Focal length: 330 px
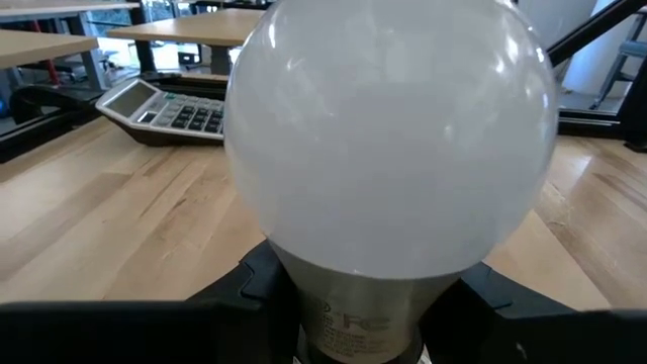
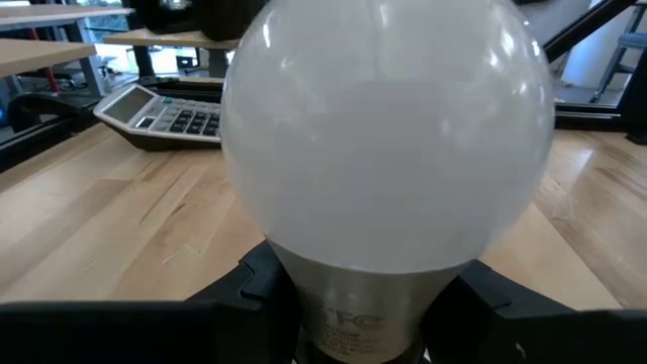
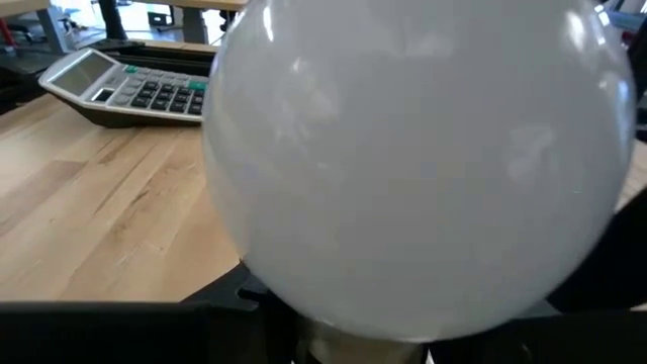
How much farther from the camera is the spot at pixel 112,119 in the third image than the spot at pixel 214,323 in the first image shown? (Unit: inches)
7.5 inches
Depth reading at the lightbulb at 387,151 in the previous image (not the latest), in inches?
1.9 inches
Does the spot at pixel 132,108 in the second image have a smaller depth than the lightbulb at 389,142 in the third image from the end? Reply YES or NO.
NO
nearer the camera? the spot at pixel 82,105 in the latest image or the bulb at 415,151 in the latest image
the bulb at 415,151 in the latest image
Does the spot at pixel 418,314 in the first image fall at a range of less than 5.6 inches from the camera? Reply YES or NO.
YES
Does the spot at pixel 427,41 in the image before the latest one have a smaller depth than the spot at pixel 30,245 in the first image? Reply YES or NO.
YES
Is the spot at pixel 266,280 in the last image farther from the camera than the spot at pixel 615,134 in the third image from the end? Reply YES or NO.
NO
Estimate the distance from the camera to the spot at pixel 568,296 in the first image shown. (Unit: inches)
7.0 inches
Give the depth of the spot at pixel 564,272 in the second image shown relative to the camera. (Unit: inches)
7.6 inches
